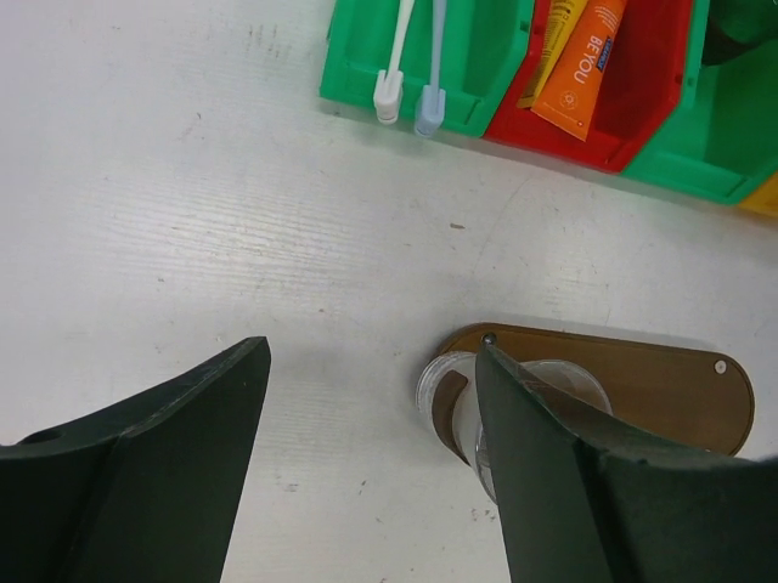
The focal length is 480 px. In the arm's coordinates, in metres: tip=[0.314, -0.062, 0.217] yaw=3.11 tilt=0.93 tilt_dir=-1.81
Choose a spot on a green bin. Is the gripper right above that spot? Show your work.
Green bin: at (488, 30)
Going straight down, the gripper lands at: (307, 325)
Error right in the picture ≈ 0.121 m
Error up in the picture ≈ 0.212 m
Picture right, in the arm's axes = (cos(yaw), sin(yaw)) = (cos(3.11), sin(3.11)) = (-1.000, 0.032)
Picture up, in the arm's axes = (-sin(yaw), cos(yaw)) = (-0.032, -1.000)
Move = error right × picture right + error up × picture up = 0.121 × (-1.000, 0.032) + 0.212 × (-0.032, -1.000) = (-0.128, -0.208) m
Target = tip + move = (0.314, -0.062) + (-0.128, -0.208) = (0.186, -0.270) m
Length of the move = √((-0.128)² + (-0.208)²) = 0.244 m
Lined up (within 0.02 m)? 0.244 ≥ 0.02, so no
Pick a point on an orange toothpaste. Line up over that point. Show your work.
Orange toothpaste: at (565, 103)
Going straight down, the gripper lands at: (307, 325)
Error right in the picture ≈ 0.179 m
Error up in the picture ≈ 0.163 m
Picture right, in the arm's axes = (cos(yaw), sin(yaw)) = (cos(3.11), sin(3.11)) = (-1.000, 0.032)
Picture up, in the arm's axes = (-sin(yaw), cos(yaw)) = (-0.032, -1.000)
Move = error right × picture right + error up × picture up = 0.179 × (-1.000, 0.032) + 0.163 × (-0.032, -1.000) = (-0.184, -0.157) m
Target = tip + move = (0.314, -0.062) + (-0.184, -0.157) = (0.130, -0.219) m
Length of the move = √((-0.184)² + (-0.157)²) = 0.242 m
Lined up before the move (within 0.02 m)? 0.242 ≥ 0.02, so no
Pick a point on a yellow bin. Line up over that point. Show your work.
Yellow bin: at (762, 201)
Going straight down, the gripper lands at: (307, 325)
Error right in the picture ≈ 0.378 m
Error up in the picture ≈ 0.106 m
Picture right, in the arm's axes = (cos(yaw), sin(yaw)) = (cos(3.11), sin(3.11)) = (-1.000, 0.032)
Picture up, in the arm's axes = (-sin(yaw), cos(yaw)) = (-0.032, -1.000)
Move = error right × picture right + error up × picture up = 0.378 × (-1.000, 0.032) + 0.106 × (-0.032, -1.000) = (-0.381, -0.094) m
Target = tip + move = (0.314, -0.062) + (-0.381, -0.094) = (-0.067, -0.156) m
Length of the move = √((-0.381)² + (-0.094)²) = 0.392 m
Lined up before the move (within 0.02 m)? 0.392 ≥ 0.02, so no
